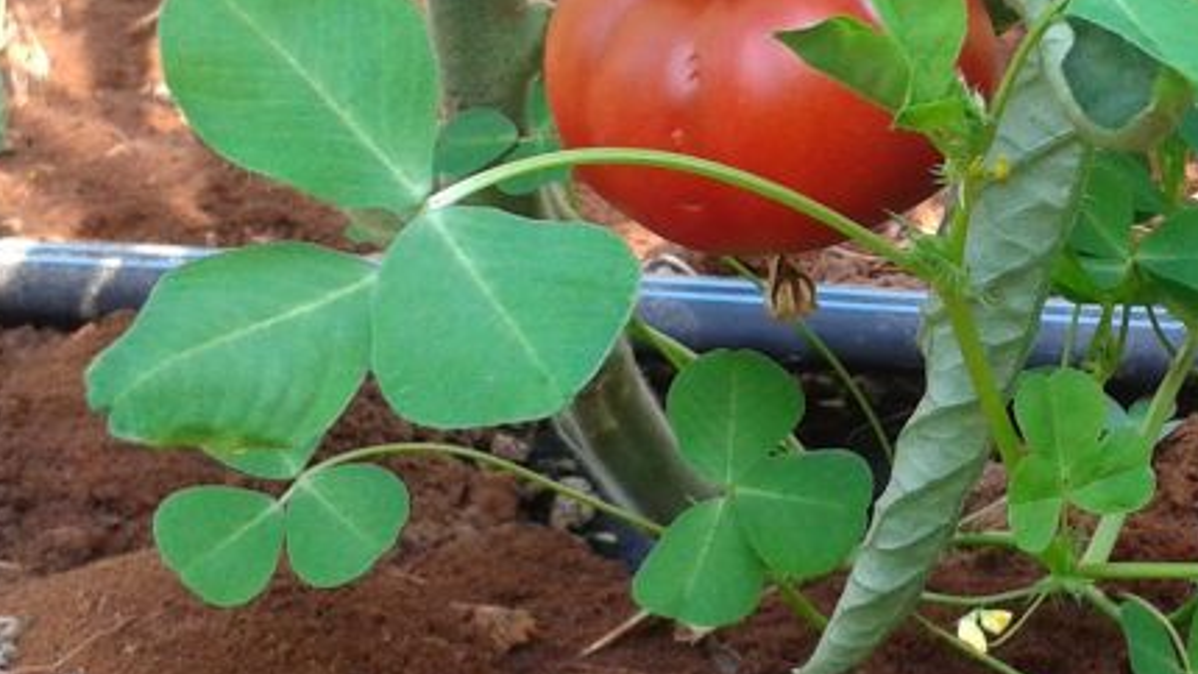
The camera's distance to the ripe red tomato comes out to 49.9 centimetres.
